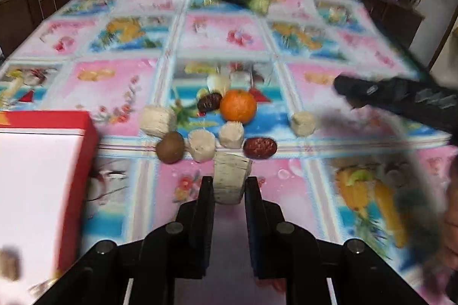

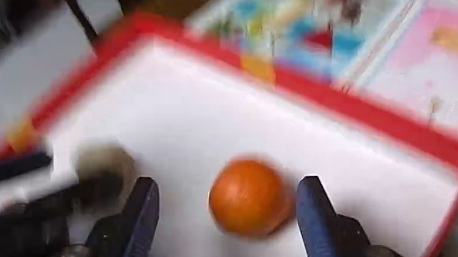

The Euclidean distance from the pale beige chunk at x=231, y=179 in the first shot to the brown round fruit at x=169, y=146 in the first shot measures 2.8 inches.
